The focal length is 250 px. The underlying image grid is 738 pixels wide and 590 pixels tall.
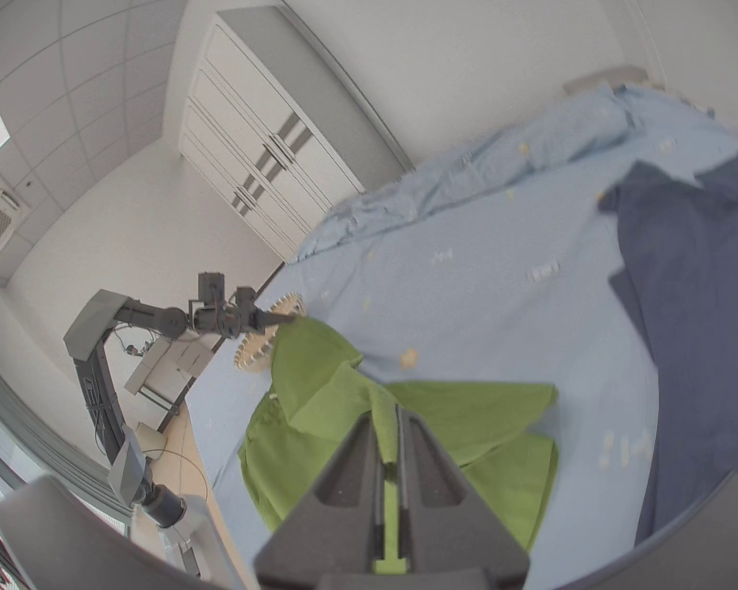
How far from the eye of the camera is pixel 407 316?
1.479ft

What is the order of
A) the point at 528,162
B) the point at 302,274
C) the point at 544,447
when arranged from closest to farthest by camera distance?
1. the point at 544,447
2. the point at 528,162
3. the point at 302,274

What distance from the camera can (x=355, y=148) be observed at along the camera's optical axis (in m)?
1.414

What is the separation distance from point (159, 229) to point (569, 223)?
12.176 feet

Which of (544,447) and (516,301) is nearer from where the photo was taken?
(544,447)

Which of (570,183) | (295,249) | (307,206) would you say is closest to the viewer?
(570,183)

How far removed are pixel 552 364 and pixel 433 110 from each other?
5.463 feet

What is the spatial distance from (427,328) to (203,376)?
1.179 meters

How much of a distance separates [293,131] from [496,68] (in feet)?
4.083

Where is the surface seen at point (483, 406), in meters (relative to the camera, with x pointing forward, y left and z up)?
(0.221, -0.114, -0.113)

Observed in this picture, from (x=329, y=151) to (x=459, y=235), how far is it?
1.162 metres

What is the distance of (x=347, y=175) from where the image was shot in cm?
141.2

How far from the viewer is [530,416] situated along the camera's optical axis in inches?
7.26

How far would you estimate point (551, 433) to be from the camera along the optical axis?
7.28 inches

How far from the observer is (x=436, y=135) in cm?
142.8

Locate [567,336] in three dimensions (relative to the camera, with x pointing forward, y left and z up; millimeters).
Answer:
(234, -228, -50)

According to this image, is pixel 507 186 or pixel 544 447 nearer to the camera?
pixel 544 447

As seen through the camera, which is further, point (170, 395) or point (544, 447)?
point (170, 395)

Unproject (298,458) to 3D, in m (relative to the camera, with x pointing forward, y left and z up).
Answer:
(0.351, 0.114, -0.262)

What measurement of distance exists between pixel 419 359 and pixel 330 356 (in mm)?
134

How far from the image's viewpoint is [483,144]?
624 millimetres

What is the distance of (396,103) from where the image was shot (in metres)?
1.372

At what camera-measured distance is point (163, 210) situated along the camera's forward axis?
8.219ft
